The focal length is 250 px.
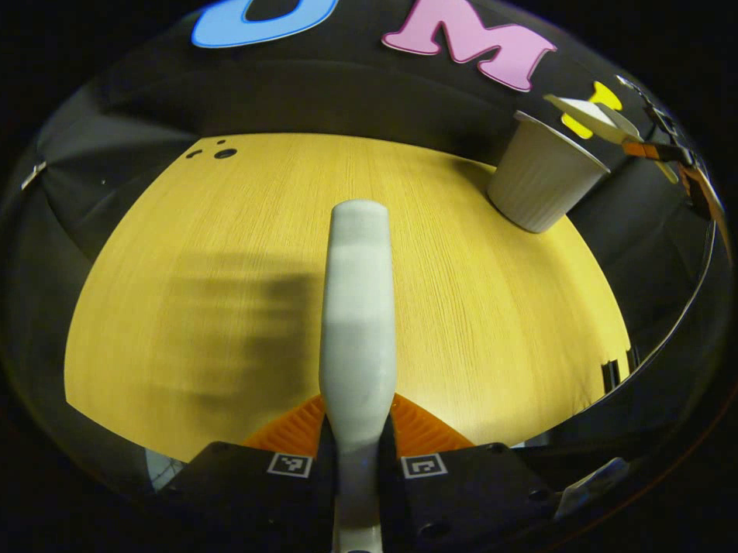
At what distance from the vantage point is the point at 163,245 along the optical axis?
281 mm

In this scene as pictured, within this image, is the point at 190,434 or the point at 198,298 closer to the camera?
the point at 190,434

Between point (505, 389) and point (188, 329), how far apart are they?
1.290ft

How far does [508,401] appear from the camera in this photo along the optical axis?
9.36 inches

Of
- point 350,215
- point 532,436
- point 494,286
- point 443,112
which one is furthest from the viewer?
point 443,112

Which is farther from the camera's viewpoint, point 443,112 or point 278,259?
point 443,112

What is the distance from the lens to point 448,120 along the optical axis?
1.570ft

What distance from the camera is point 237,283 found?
0.896 feet

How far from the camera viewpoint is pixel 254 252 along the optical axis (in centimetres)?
30.3

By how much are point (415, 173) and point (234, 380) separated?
0.529 meters

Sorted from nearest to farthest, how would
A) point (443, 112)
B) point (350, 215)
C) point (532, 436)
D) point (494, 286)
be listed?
point (350, 215) < point (532, 436) < point (494, 286) < point (443, 112)

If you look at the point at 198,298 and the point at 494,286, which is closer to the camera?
the point at 198,298

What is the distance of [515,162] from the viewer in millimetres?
375

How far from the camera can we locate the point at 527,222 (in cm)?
42.9

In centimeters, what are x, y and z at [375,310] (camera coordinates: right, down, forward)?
(0.3, 1.9, 11.9)

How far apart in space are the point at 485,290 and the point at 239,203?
414 millimetres

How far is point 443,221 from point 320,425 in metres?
0.392

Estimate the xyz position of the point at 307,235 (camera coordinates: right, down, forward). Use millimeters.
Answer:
(-85, -65, 333)

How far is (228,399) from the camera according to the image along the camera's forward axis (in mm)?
193

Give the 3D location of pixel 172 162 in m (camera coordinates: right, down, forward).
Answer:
(-0.496, -0.341, 0.419)

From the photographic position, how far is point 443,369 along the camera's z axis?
0.255 m

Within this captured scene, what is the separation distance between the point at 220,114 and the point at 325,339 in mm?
689

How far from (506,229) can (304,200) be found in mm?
385
